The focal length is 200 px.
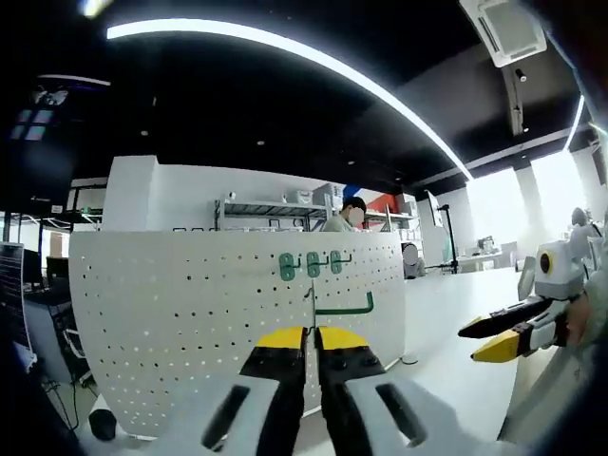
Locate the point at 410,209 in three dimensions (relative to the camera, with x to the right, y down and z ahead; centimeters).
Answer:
(248.2, -55.5, 437.2)

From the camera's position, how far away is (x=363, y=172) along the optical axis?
3.847m

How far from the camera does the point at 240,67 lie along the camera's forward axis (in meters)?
1.448

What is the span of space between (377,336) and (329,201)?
268.6 cm

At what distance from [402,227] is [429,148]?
6.223 ft

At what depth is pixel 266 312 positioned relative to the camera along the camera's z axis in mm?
287

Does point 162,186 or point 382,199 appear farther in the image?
point 382,199

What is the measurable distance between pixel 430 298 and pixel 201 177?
302.1cm

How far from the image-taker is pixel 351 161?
11.292ft

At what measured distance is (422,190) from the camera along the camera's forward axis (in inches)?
188.61

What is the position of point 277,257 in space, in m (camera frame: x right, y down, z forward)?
(-0.047, 0.040, 0.312)

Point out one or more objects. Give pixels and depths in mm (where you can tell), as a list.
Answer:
- green hook assembly (339,312)
- table (456,323): 561 mm

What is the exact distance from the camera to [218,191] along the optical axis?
266.5cm

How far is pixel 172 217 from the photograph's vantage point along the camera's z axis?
88.78 inches

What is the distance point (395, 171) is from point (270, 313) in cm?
443.7

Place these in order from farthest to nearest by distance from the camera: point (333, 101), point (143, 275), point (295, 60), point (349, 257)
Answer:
1. point (333, 101)
2. point (295, 60)
3. point (349, 257)
4. point (143, 275)

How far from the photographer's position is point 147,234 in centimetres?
21.1

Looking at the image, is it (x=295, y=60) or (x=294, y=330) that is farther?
(x=295, y=60)
